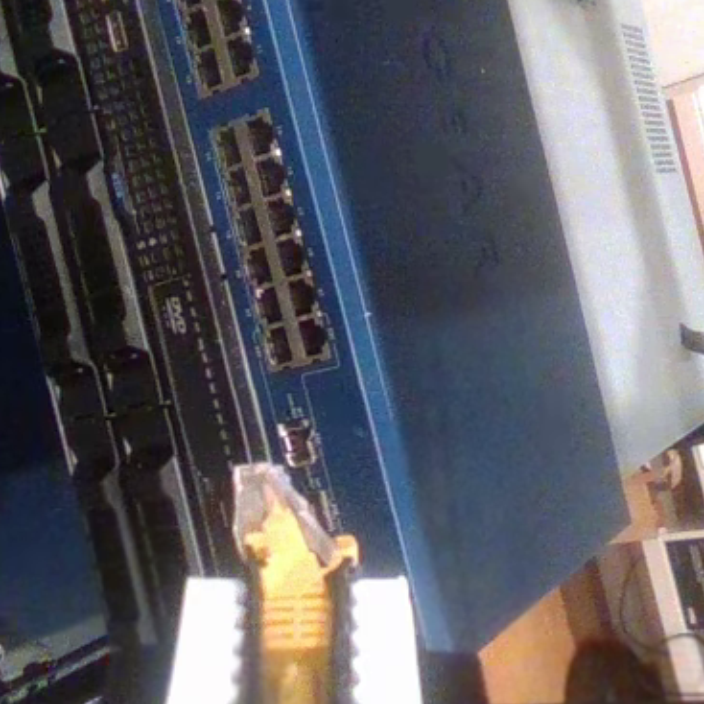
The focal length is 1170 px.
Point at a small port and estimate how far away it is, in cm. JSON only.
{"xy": [296, 434], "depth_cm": 40.5}
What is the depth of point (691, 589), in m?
2.536
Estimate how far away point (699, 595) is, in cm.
251.8
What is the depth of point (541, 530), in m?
0.475
